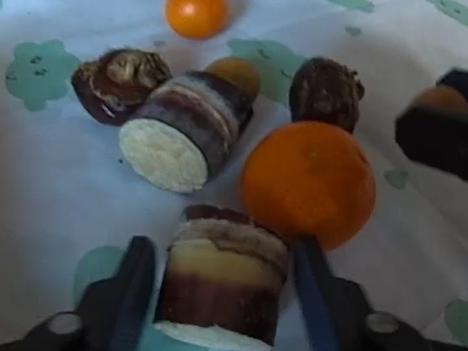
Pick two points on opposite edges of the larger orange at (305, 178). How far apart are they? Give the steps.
Physical span ≈ 4.6 cm
Edges: (255, 147), (368, 218)
Span in pixels = √((368 − 255)² + (218 − 147)²) = 133 px
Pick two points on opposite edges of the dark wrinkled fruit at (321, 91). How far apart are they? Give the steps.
Physical span ≈ 2.9 cm
Edges: (291, 85), (360, 99)
Span in pixels = √((360 − 291)² + (99 − 85)²) = 70 px
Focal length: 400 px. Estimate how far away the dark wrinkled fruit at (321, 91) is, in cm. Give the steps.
Distance from the camera = focal length × physical span ÷ span in pixels = 400 × 2.9 ÷ 70 = 16.6 cm
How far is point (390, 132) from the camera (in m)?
0.185
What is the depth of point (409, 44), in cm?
24.5
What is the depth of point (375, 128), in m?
0.186
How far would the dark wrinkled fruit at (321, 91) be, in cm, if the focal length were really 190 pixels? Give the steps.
Distance from the camera = focal length × physical span ÷ span in pixels = 190 × 2.9 ÷ 70 = 7.9 cm
